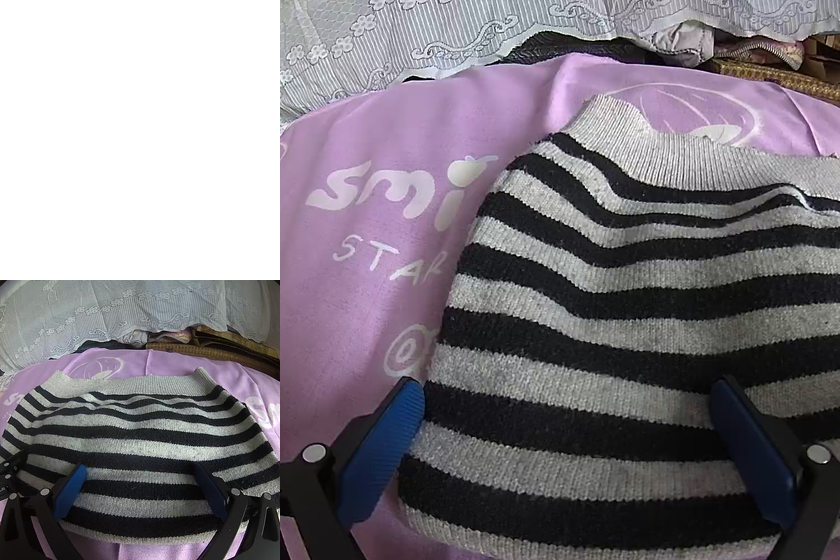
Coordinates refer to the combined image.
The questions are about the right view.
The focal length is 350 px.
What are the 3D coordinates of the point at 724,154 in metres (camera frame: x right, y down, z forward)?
(0.115, -0.089, 0.211)

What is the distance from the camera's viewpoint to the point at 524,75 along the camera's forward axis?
0.346m

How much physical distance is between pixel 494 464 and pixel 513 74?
39.5 cm

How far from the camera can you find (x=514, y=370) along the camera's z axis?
0.364 feet

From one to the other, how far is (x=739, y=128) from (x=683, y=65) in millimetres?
282

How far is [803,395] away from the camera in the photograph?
92 mm

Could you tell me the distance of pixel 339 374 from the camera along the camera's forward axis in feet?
0.420

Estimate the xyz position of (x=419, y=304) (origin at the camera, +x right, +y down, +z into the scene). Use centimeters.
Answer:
(-6.7, 1.2, 15.5)

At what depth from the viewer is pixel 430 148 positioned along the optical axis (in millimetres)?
253

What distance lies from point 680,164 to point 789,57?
410 mm

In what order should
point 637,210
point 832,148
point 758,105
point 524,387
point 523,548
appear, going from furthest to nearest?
1. point 758,105
2. point 832,148
3. point 637,210
4. point 524,387
5. point 523,548

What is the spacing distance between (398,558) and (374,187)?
9.07 inches

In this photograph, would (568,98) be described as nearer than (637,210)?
No

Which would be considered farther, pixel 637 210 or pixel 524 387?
pixel 637 210

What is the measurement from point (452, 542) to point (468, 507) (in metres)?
0.014

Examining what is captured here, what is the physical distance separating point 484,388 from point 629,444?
49 millimetres

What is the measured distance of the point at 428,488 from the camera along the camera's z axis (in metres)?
0.085

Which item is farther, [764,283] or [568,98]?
[568,98]

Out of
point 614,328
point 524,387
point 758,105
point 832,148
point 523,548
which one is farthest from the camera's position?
point 758,105

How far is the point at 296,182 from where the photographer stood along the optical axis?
0.854 ft

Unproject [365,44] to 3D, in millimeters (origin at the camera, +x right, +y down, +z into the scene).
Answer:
(-331, -400, 414)

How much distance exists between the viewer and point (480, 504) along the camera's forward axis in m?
0.082

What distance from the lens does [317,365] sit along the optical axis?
128mm
